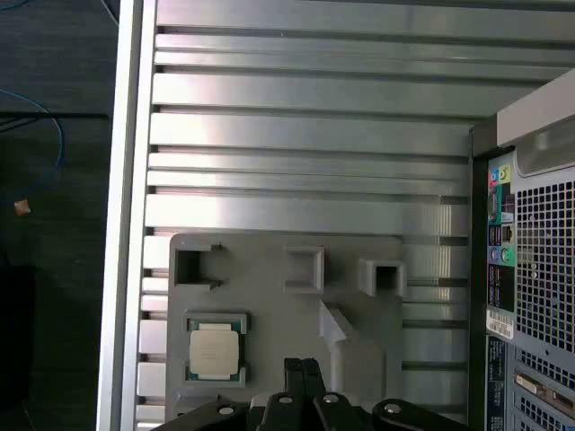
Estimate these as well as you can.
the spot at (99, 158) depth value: 119.1 centimeters
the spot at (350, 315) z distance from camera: 33.0 centimeters
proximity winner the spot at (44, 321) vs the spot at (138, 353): The spot at (138, 353)
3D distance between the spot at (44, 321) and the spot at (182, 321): 114.0 centimeters
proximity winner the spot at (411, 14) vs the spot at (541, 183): The spot at (541, 183)
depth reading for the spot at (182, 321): 31.5 centimeters
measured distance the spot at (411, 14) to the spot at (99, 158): 113.6 centimeters
